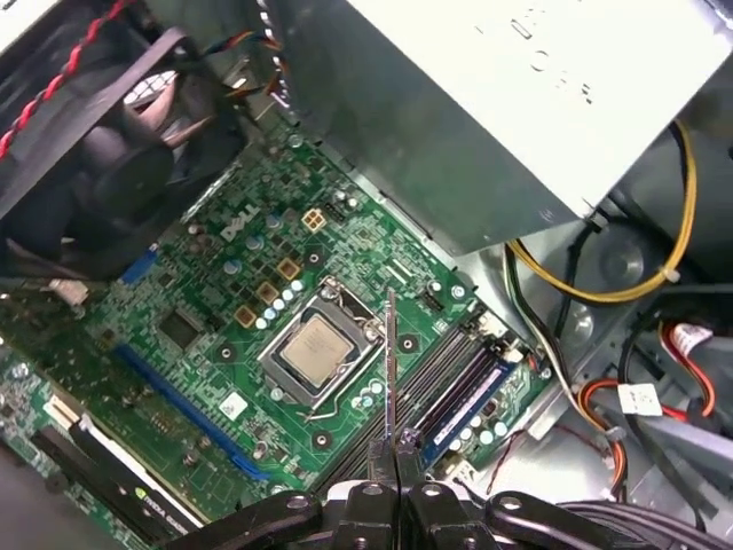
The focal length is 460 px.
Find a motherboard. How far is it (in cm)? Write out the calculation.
Position in the image: (218, 375)
Opposite edges: (82, 485), (431, 253)
Size in the image = sqrt((431 - 82)^2 + (485 - 253)^2) = 419 px
True size ≈ 23.6 cm
Distance from the camera = focal length * true size / size in the image = 460 * 23.6 / 419 = 25.9 cm
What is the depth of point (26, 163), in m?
0.12
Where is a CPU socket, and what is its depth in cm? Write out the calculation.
Position in the image: (332, 338)
Opposite edges: (285, 391), (362, 304)
Size in the image = sqrt((362 - 285)^2 + (391 - 304)^2) = 116 px
True size ≈ 6.7 cm
Distance from the camera = focal length * true size / size in the image = 460 * 6.7 / 116 = 26.6 cm
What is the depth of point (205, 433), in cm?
24.7
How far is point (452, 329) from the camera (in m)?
0.27
